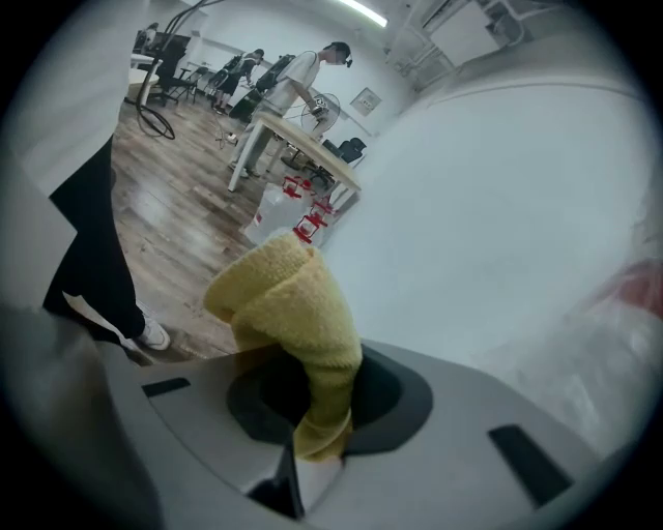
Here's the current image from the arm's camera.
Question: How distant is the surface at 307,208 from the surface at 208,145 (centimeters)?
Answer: It's about 179 centimeters.

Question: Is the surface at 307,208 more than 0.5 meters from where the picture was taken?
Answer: yes

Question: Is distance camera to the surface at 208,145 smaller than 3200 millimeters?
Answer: yes

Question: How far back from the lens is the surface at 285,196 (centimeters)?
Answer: Approximately 92 centimeters.

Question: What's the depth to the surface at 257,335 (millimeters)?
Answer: Close to 76 millimeters.

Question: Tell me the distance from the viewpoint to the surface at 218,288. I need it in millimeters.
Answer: I'd say 67 millimeters.

